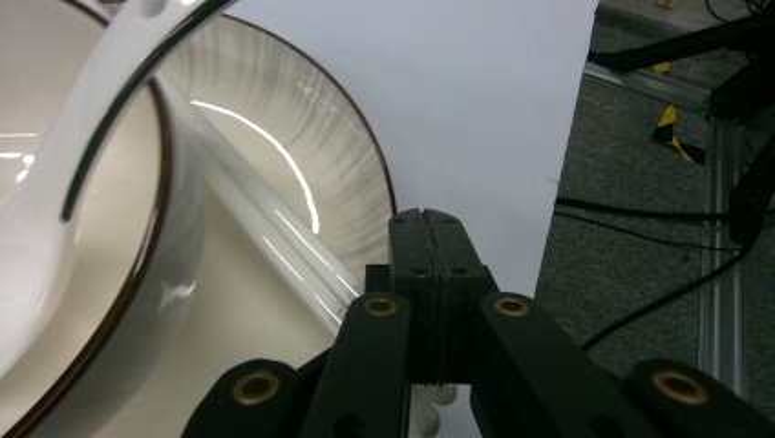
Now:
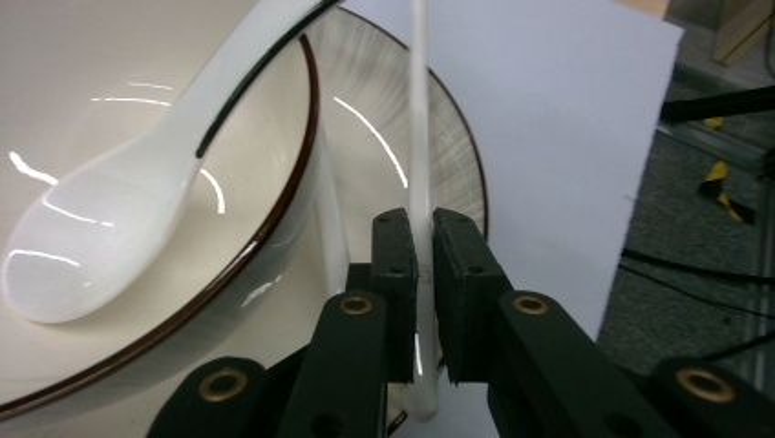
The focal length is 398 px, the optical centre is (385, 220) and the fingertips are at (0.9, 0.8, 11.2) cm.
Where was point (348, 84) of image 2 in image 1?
[253, 98]
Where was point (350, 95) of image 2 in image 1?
[257, 109]
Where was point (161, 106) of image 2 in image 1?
[26, 158]
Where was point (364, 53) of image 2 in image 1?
[265, 64]
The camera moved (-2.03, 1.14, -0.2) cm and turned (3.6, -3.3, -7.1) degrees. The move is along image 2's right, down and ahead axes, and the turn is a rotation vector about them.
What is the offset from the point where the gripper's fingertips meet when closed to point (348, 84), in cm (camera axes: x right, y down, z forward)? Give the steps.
Same point in image 1: (253, 98)
Lens distortion: small
With the camera's turn undone = (253, 98) rotated by (-3.6, 3.3, 7.1) degrees = (294, 113)
Disparity in x = 294 - 348 = -54 px
Pixels from centre = 294 - 385 = -91 px
Depth = (focal length * move right - pixels from centre * move ahead) / disparity = (398 * (-2.03) - (-91) * (-0.2)) / (-54) = (-807.94 - 18.2) / (-54) = -826.14 / (-54) = 15.3 cm
Right of the camera = (x - centre x) * depth / focal length = (348 - 385) * 15.3 / 398 = -1.4 cm
Down from the camera = (y - centre y) * depth / focal length = (84 - 220) * 15.3 / 398 = -5.2 cm
From the fingertips = (right, down, depth) - fingertips = (-1.4, -5.2, 15.3) - (0.9, 0.8, 11.2) = (-2.3, -6.0, 4.1) cm
Would the fingertips close on that exact spot? no
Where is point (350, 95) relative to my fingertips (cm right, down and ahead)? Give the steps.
Same point in image 1: (257, 109)
Lens distortion: small
With the camera's turn undone = (257, 109) rotated by (-3.6, 3.3, 7.1) degrees = (296, 124)
Disparity in x = 296 - 350 = -54 px
Pixels from centre = 296 - 385 = -89 px
Depth = (focal length * move right - pixels from centre * move ahead) / disparity = (398 * (-2.03) - (-89) * (-0.2)) / (-54) = (-807.94 - 17.8) / (-54) = -825.74 / (-54) = 15.3 cm
Right of the camera = (x - centre x) * depth / focal length = (350 - 385) * 15.3 / 398 = -1.3 cm
Down from the camera = (y - centre y) * depth / focal length = (95 - 220) * 15.3 / 398 = -4.8 cm
From the fingertips = (right, down, depth) - fingertips = (-1.3, -4.8, 15.3) - (0.9, 0.8, 11.2) = (-2.2, -5.6, 4.1) cm
Would the fingertips close on that exact spot? no
